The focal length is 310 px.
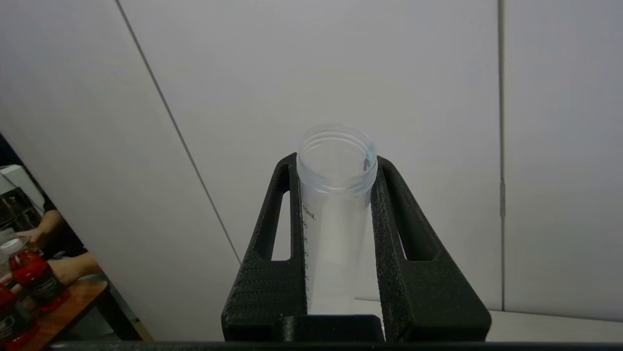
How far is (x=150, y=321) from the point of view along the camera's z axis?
853 mm

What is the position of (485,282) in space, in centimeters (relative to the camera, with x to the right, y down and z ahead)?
(24.1, 14.8, 42.2)

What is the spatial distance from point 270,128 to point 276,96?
0.045m

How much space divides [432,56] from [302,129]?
6.60 inches

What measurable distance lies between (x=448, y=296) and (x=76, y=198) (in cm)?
77.2

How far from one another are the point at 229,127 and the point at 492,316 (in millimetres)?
447

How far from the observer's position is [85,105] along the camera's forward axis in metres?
0.500

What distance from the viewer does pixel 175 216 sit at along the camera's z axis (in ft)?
1.890

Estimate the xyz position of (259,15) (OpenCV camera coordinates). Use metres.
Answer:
(-0.054, -0.172, 0.341)

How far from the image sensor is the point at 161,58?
16.18 inches

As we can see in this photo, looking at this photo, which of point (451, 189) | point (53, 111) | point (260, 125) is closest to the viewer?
point (451, 189)

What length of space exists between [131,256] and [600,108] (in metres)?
0.823

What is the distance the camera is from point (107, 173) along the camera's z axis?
0.572 meters

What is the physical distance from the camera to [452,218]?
0.391 m

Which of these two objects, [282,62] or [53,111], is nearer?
[282,62]

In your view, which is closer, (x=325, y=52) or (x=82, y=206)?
(x=325, y=52)

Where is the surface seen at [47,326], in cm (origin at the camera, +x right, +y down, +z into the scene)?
(-58.2, 34.2, 69.6)

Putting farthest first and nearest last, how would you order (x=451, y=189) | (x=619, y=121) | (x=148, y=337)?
1. (x=148, y=337)
2. (x=451, y=189)
3. (x=619, y=121)

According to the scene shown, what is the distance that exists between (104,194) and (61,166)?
0.098m

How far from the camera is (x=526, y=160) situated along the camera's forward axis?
1.078 feet

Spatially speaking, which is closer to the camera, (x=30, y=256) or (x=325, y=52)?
(x=325, y=52)

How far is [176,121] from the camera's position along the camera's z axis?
0.457 m

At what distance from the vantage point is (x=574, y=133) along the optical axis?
302 mm
